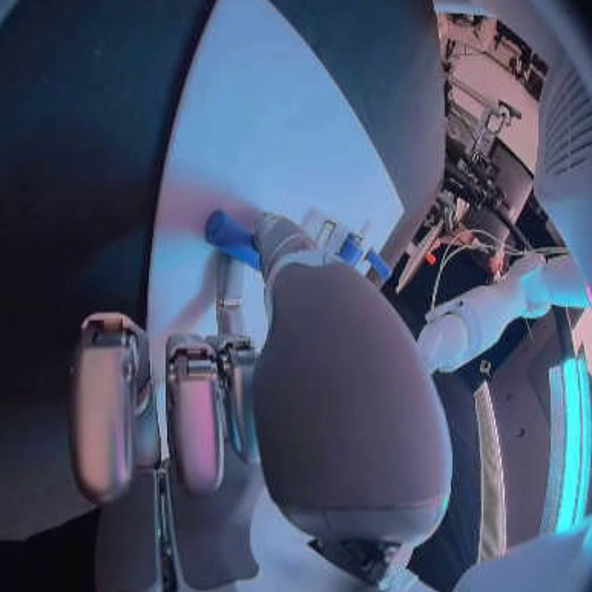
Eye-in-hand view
Input: Depth to the spot at pixel (x=440, y=221), please. Measure in meters. Return JSON.
Output: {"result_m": 1.314}
Input: What's the as-the-crow-flies distance from the spot at pixel (x=261, y=319) to the spot at pixel (x=258, y=137), in meters? Return JSON.
Output: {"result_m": 0.136}
Input: The spot at pixel (x=184, y=157) — depth, in meters? Return JSON.
Output: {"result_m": 0.072}
Input: What's the range from the camera to the spot at pixel (x=258, y=137), in meters? Return JSON.
Output: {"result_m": 0.092}
Input: The spot at pixel (x=410, y=138) is how far from the camera, in meters? Return JSON.
Output: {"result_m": 0.216}
Input: Measure how far the spot at pixel (x=410, y=138) and the spot at pixel (x=184, y=157) are from each other. Measure in meters. Return JSON.
Output: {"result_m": 0.264}
Input: If I'm looking through this camera, how far away is the spot at pixel (x=261, y=319), in meters? Return JSON.
Output: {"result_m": 0.200}
